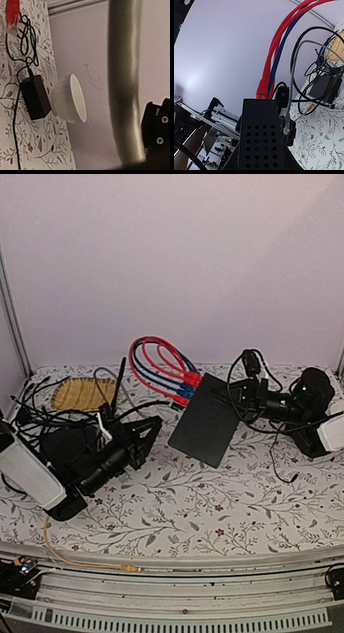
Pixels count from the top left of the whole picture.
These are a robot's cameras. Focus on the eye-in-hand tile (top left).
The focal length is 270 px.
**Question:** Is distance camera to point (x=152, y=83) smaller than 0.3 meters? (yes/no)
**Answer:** no

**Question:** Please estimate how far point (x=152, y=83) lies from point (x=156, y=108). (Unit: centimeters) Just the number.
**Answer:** 50.5

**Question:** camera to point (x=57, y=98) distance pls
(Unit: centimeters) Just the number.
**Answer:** 61.6

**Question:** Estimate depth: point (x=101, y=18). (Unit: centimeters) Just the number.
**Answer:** 83.9

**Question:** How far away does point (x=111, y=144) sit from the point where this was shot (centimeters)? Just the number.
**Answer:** 75.8

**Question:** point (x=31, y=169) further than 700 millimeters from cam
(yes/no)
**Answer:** no

